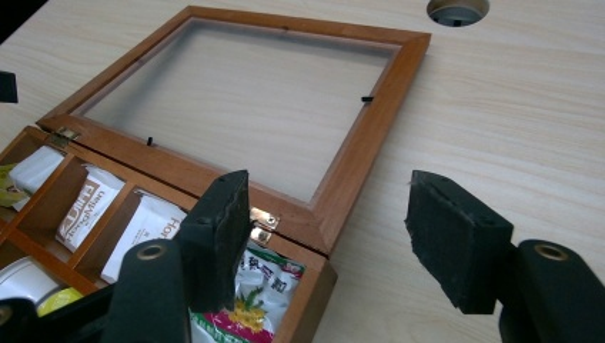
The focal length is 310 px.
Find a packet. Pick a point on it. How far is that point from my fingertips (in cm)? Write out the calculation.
Where the fingertips would meet: pixel (326, 189), depth ≈ 11.2 cm
Packet: pixel (102, 187), depth ≈ 21.4 cm
Forward = object depth - fingertip depth = 21.4 - 11.2 = 10.2 cm
Right of the fingertips ≈ -14.8 cm
Down from the fingertips ≈ 0.5 cm
Total distance = √(forward² + right² + down²) = √(10.2² + (-14.8)² + 0.5²) = 18.0 cm
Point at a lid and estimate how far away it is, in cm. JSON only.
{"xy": [261, 93], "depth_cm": 27.2}
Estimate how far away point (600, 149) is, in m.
0.189
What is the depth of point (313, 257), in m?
0.145
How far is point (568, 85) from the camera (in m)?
0.213
